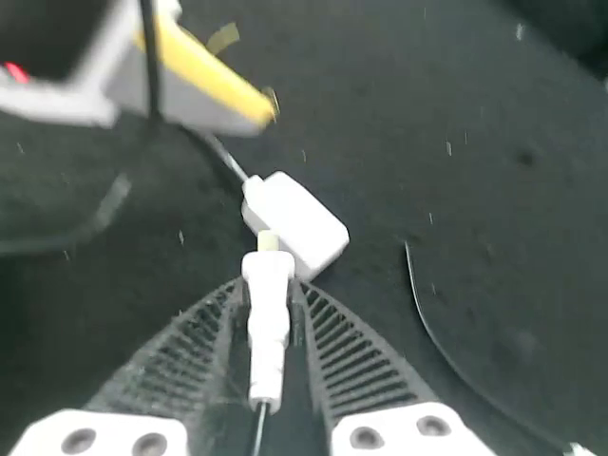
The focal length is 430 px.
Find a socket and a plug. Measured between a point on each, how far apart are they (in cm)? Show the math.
Socket: at (299, 223), depth ~ 20.1 cm
Plug: at (267, 313), depth ~ 11.7 cm
Gap across the image ~ 2.5 cm
Depth gap = 20.1 - 11.7 = 8.4 cm
Straight-line distance = sqrt(gap across the image**2 + depth gap**2) = sqrt(2.5**2 + 8.4**2) = 8.8 cm
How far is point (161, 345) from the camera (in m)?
0.09
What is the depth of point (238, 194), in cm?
22.1
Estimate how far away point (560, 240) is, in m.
0.26
